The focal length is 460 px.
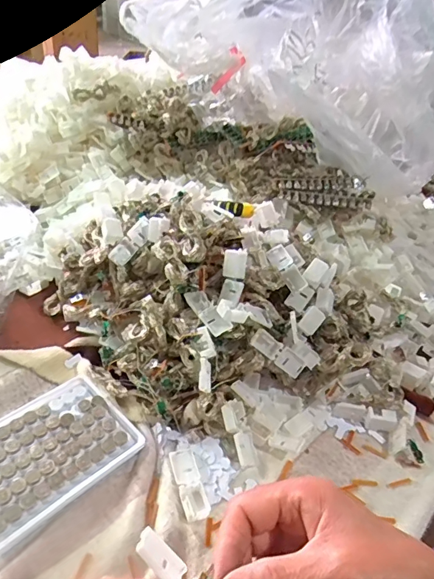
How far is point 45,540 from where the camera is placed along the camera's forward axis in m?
0.31

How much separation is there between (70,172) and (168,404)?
0.40m

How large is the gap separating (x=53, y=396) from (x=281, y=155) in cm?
44.3

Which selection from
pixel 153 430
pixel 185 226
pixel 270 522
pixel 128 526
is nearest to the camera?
pixel 270 522

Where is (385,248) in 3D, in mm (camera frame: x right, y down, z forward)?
(211, -51, 581)

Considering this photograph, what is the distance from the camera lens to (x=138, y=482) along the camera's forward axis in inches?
13.60

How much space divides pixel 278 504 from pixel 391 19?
2.138 ft

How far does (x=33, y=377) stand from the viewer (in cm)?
41.6

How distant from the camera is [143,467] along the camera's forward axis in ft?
1.17

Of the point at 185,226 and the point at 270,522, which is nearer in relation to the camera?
the point at 270,522

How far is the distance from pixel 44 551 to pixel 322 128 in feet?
1.71

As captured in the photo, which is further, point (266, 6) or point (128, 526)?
point (266, 6)

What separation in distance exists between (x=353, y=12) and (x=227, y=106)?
195 mm

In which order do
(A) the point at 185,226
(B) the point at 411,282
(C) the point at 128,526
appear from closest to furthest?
(C) the point at 128,526, (A) the point at 185,226, (B) the point at 411,282

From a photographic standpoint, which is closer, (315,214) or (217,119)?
(315,214)

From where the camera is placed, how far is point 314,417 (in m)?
0.42

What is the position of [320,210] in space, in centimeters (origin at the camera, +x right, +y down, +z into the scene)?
(13.5, -10.2, 60.7)

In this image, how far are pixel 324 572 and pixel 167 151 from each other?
0.59 m

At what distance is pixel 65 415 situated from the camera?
375mm

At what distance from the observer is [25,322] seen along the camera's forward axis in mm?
494

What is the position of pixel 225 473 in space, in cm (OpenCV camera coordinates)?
(0.7, 15.0, 36.7)

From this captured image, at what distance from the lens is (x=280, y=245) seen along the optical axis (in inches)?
18.31

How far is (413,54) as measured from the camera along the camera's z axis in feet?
2.03
